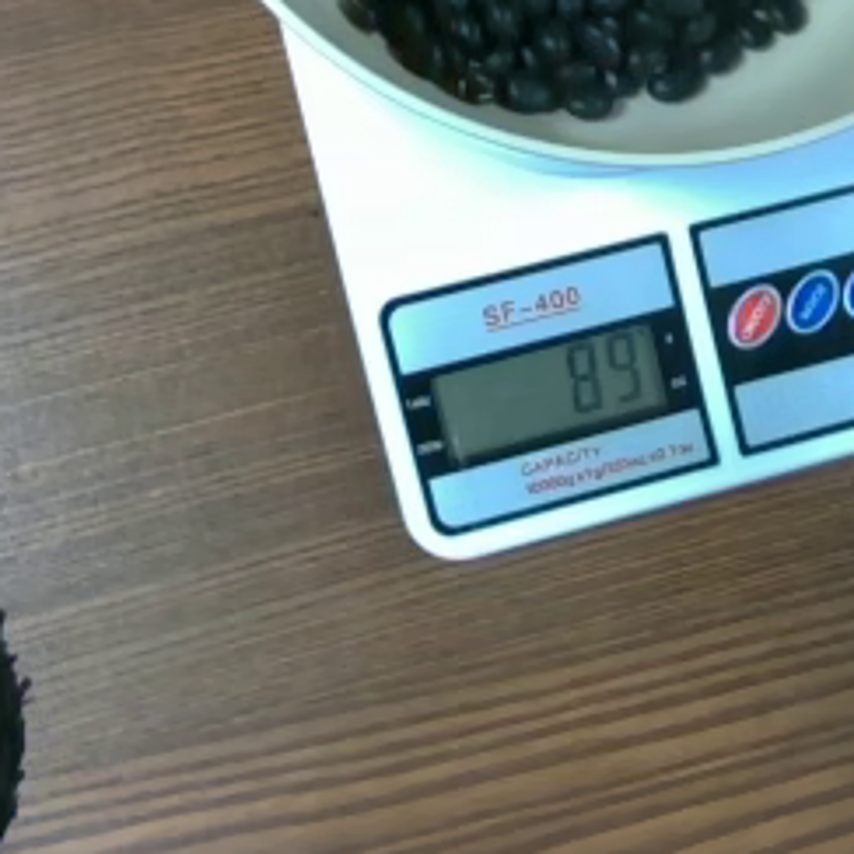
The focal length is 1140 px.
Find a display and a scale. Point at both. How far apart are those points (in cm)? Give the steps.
Display: at (582, 383), depth ≈ 26.1 cm
Scale: at (659, 337), depth ≈ 26.3 cm
Gap across the image ≈ 2.1 cm
Depth gap = 26.3 - 26.1 = 0.2 cm
Straight-line distance = sqrt(gap across the image^2 + depth gap^2) = sqrt(2.1^2 + 0.2^2) = 2.1 cm
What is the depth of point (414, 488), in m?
0.258
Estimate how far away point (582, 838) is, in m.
0.272
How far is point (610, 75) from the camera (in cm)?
23.7
